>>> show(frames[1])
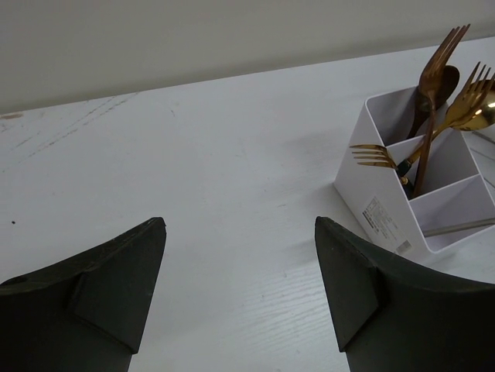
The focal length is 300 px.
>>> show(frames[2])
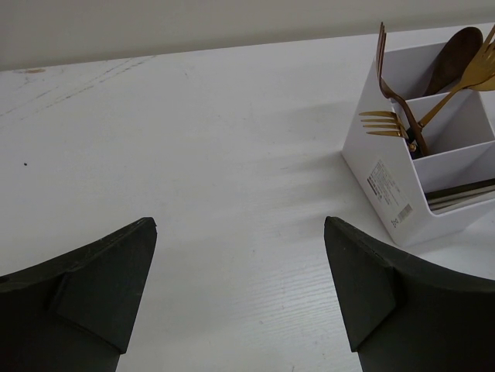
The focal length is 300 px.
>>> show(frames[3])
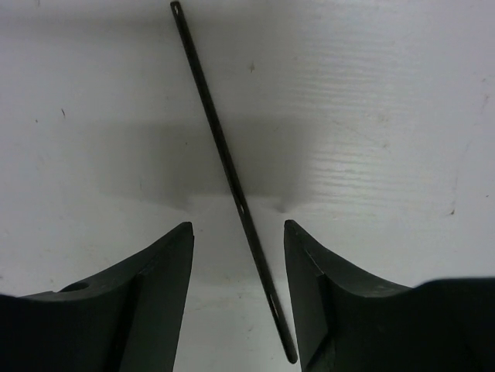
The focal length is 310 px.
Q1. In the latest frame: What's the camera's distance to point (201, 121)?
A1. 137mm

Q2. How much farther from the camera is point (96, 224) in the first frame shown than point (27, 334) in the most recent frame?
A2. 310mm

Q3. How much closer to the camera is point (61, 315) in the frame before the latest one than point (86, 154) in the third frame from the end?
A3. 336mm

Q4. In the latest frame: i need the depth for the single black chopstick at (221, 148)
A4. 142mm

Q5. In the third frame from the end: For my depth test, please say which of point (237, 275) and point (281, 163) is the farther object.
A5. point (281, 163)

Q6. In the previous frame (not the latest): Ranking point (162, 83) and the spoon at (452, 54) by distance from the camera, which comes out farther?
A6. point (162, 83)

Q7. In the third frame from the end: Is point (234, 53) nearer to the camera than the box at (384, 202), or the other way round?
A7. the box at (384, 202)

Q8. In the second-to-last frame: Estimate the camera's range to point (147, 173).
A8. 365mm

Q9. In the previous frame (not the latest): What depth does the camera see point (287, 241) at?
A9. 320mm

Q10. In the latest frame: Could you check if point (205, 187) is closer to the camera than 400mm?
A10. yep

